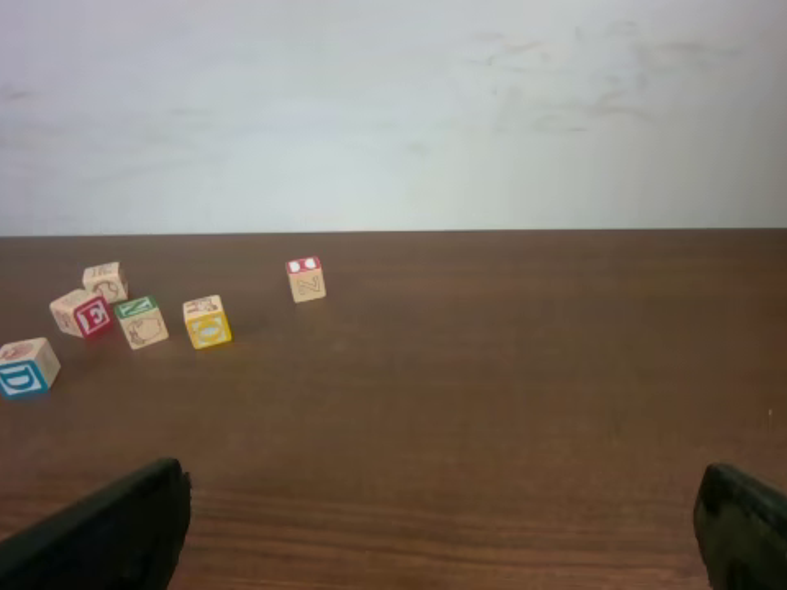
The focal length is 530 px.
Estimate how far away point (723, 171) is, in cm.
57.6
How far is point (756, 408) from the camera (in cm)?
34.9
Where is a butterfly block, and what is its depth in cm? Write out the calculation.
Position in the image: (23, 367)
Edge pixels: (19, 341), (29, 394)
Size in the image = sqrt((29 - 19)^2 + (394 - 341)^2) = 54 px
Physical size: about 4.1 cm
Depth = focal length * physical size / size in the image = 530 * 4.1 / 54 = 40.2 cm
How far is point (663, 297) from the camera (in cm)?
47.9
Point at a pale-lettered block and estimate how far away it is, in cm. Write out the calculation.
Position in the image: (140, 317)
Edge pixels: (133, 300), (150, 344)
Size in the image = sqrt((150 - 133)^2 + (344 - 300)^2) = 47 px
Physical size: about 4.0 cm
Depth = focal length * physical size / size in the image = 530 * 4.0 / 47 = 45.1 cm
